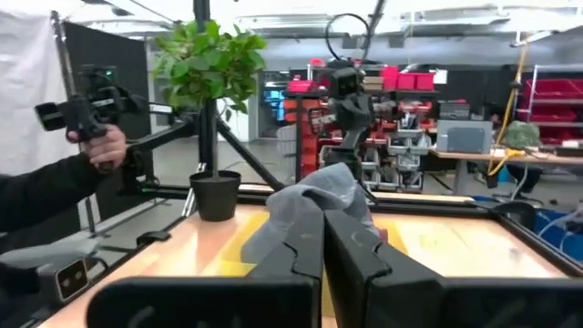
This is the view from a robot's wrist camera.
> Guess how far the spot at pixel (487,152) is from the lens. Roughly is fine. Tell me briefly.
7 ft or so.
> Guess how far the spot at pixel (423,15) is from the lens. Roughly is fine. Tell me briefly.
13 ft or so.
> Guess how far the spot at pixel (542,58) is from the lens. Roughly is fine. Tell me briefly.
13 ft or so.
